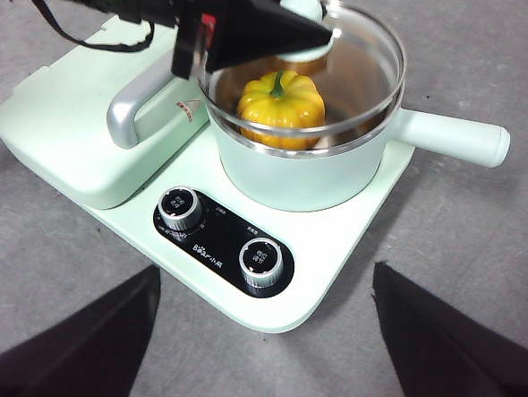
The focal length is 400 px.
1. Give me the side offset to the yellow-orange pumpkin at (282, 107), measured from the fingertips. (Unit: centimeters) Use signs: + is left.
-1.5
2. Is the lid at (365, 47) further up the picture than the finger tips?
Yes
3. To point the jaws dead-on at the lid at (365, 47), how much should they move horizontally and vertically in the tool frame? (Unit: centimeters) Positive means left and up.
(-8.2, 5.4)
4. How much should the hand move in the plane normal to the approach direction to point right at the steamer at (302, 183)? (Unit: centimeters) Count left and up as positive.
(-2.9, -4.2)
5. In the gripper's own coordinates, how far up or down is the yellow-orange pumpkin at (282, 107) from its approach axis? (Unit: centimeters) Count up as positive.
0.6
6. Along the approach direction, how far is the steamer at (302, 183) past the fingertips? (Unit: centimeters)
18.4
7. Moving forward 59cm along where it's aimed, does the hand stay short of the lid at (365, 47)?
No
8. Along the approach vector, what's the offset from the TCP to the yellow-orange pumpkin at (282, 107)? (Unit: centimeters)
24.3
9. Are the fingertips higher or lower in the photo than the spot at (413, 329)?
Higher
